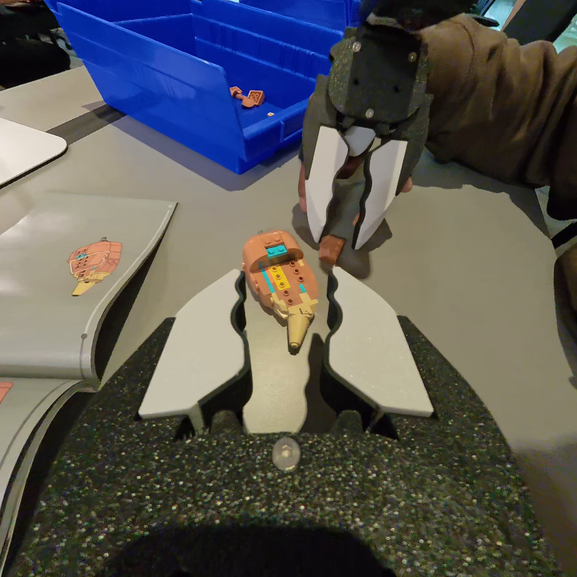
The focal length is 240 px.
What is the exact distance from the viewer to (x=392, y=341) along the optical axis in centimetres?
8.1

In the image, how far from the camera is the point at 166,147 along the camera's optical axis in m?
0.310

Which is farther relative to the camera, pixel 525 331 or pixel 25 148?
pixel 25 148

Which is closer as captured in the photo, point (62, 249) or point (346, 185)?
point (62, 249)

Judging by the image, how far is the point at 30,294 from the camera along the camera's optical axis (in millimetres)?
159

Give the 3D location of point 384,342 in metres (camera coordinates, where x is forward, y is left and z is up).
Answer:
(0.081, -0.032, -0.018)

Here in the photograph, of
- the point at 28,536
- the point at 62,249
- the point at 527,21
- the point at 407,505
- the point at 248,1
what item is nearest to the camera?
the point at 407,505

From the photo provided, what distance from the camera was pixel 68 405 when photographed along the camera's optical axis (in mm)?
146

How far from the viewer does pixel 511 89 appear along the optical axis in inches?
9.98

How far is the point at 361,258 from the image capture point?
23.4cm

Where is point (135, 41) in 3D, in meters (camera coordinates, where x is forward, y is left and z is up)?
(0.232, 0.147, 0.237)

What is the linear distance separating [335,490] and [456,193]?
0.369 meters

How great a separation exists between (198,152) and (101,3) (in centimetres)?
22.1

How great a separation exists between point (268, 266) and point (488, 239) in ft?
0.807

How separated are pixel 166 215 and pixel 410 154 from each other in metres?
0.225

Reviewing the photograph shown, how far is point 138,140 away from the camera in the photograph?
0.314 m

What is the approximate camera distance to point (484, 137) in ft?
0.962

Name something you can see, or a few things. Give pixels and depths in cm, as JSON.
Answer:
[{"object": "moulded plastic bin", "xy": [162, 78], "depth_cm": 24.7}, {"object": "salmon-orange brick-built lego model", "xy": [279, 278], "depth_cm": 19.0}, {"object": "open instruction booklet", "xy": [71, 281], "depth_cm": 17.1}, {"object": "small reddish-brown sloped lego brick", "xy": [331, 248], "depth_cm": 22.1}]
